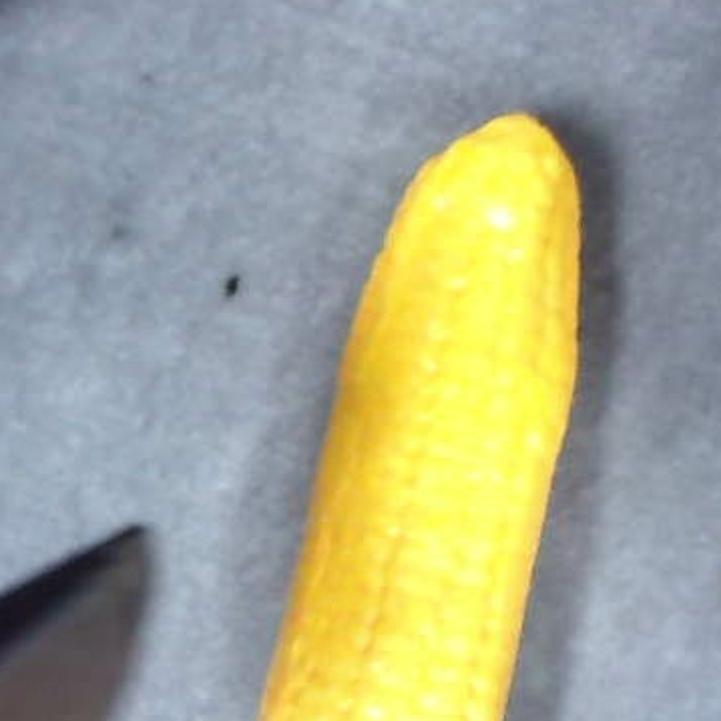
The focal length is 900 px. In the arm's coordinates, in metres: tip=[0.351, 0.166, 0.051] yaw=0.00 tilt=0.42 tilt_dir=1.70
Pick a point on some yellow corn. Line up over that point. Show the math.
Yellow corn: pixel (384, 707)
Going straight down, the gripper lands at: (461, 541)
Error right in the picture ≈ -0.011 m
Error up in the picture ≈ -0.025 m
Picture right, in the arm's axes = (cos(yaw), sin(yaw)) = (cos(0.00), sin(0.00)) = (1.000, 0.000)
Picture up, in the arm's axes = (-sin(yaw), cos(yaw)) = (0.000, 1.000)
Move = error right × picture right + error up × picture up = -0.011 × (1.000, 0.000) + (-0.025) × (0.000, 1.000) = (-0.011, -0.025) m
Goal = tip + move = (0.351, 0.166) + (-0.011, -0.025) = (0.340, 0.141) m
Length of the move = √((-0.011)² + (-0.025)²) = 0.027 m
Lined up before moving (within 0.02 m)? 0.027 ≥ 0.02, so no
